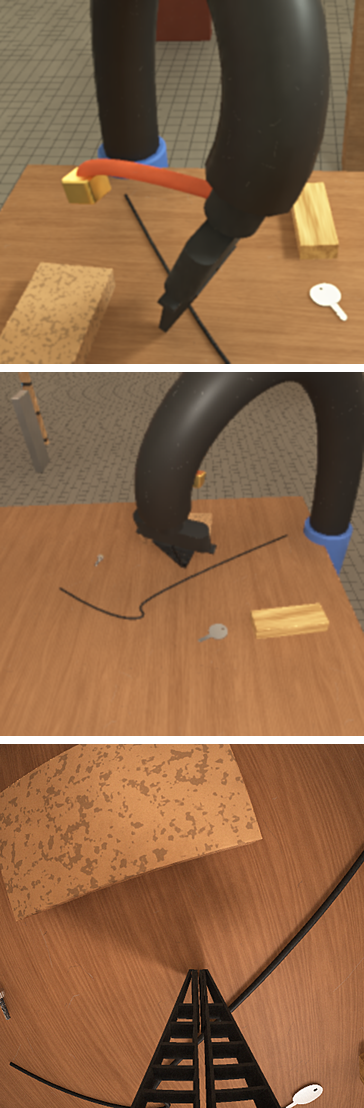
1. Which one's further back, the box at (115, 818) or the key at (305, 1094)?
the key
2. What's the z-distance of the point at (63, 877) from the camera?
approx. 11.3cm
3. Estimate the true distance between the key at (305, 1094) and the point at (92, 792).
approx. 26.8cm
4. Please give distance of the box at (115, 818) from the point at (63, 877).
approx. 3.9cm
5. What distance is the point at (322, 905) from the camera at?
approx. 12.8cm
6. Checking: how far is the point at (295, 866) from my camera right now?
approx. 12.7cm
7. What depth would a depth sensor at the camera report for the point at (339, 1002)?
approx. 14.4cm
